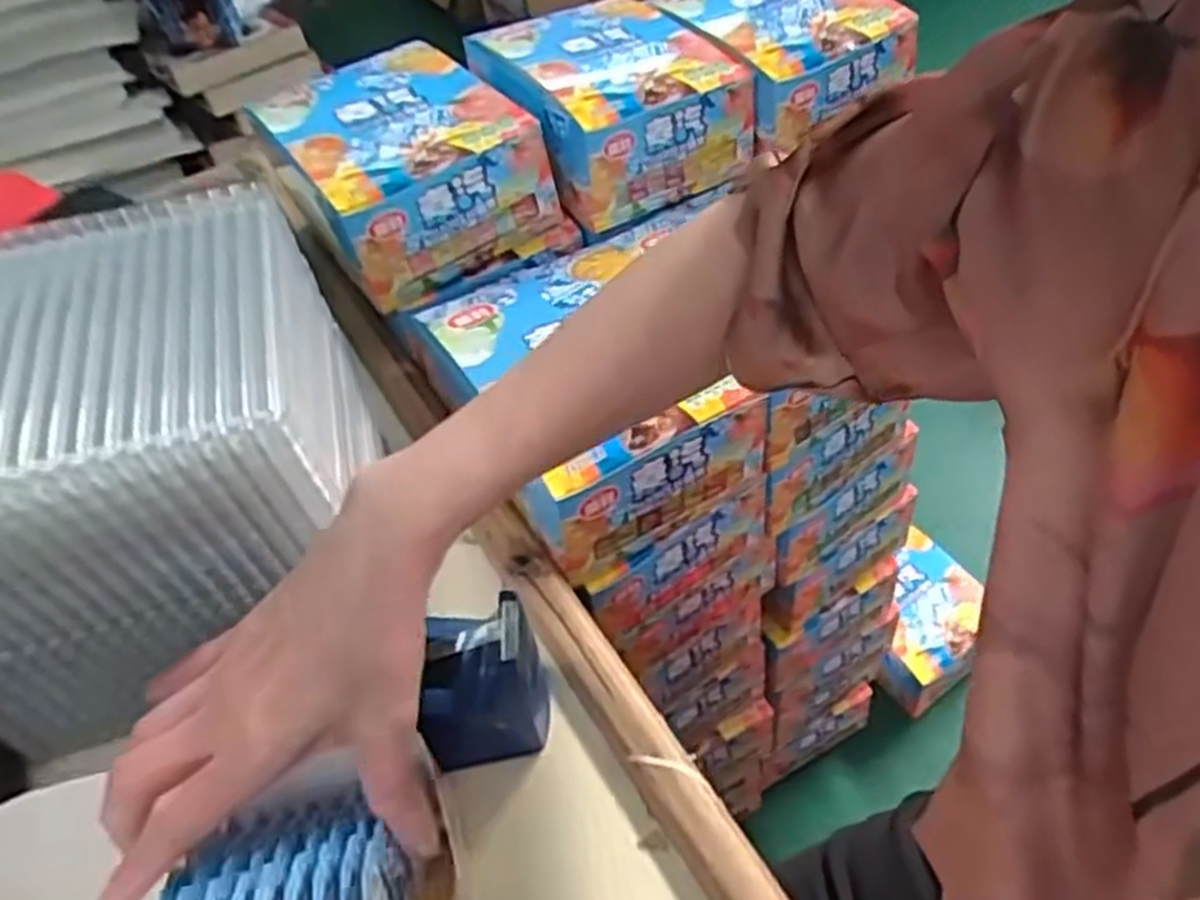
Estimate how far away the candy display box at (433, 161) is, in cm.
66.6
